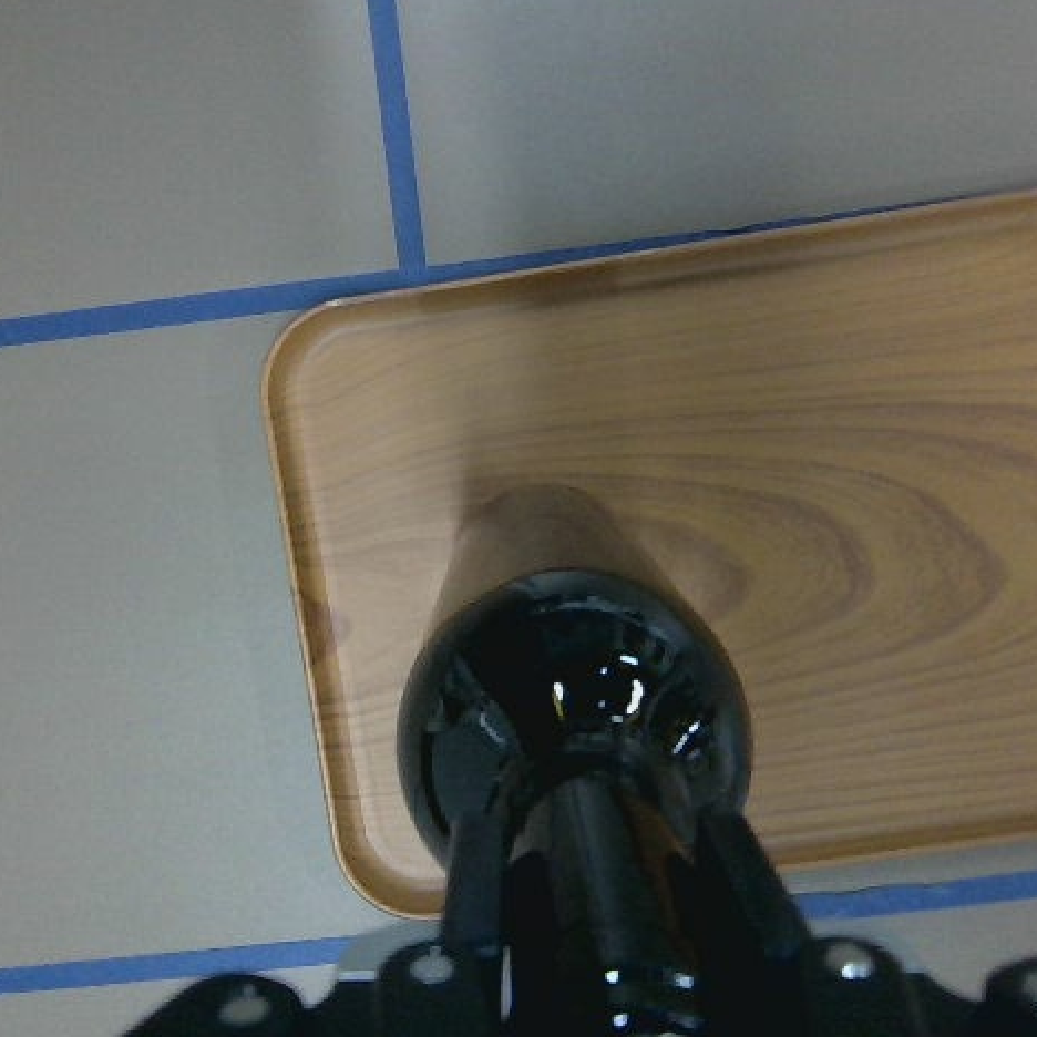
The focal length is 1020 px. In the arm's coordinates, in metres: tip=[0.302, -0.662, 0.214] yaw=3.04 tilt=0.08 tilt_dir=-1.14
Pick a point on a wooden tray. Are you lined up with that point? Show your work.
Wooden tray: at (916, 484)
Where the gripper would land: (601, 876)
Gap right in the image ≈ 0.119 m
Gap up in the image ≈ 0.057 m
Image right, in the arm's axes = (cos(yaw), sin(yaw)) = (cos(3.04), sin(3.04)) = (-0.995, 0.101)
Image up, in the arm's axes = (-sin(yaw), cos(yaw)) = (-0.101, -0.995)
Move = gap right × image right + gap up × image up = 0.119 × (-0.995, 0.101) + 0.057 × (-0.101, -0.995) = (-0.124, -0.045) m
Target = tip + move = (0.302, -0.662) + (-0.124, -0.045) = (0.178, -0.707) m
Distance to move = √((-0.124)² + (-0.045)²) = 0.132 m
Lined up (within 0.02 m)? 0.132 ≥ 0.02, so no
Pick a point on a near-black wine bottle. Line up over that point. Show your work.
Near-black wine bottle: at (572, 692)
Where the gripper would land: (601, 876)
Gap right in the image ≈ -0.004 m
Gap up in the image ≈ 0.023 m
Image right, in the arm's axes = (cos(yaw), sin(yaw)) = (cos(3.04), sin(3.04)) = (-0.995, 0.101)
Image up, in the arm's axes = (-sin(yaw), cos(yaw)) = (-0.101, -0.995)
Move = gap right × image right + gap up × image up = -0.004 × (-0.995, 0.101) + 0.023 × (-0.101, -0.995) = (0.002, -0.023) m
Target = tip + move = (0.302, -0.662) + (0.002, -0.023) = (0.304, -0.685) m
Distance to move = √(0.002² + (-0.023)²) = 0.023 m
Lined up already (within 0.02 m)? 0.023 ≥ 0.02, so no
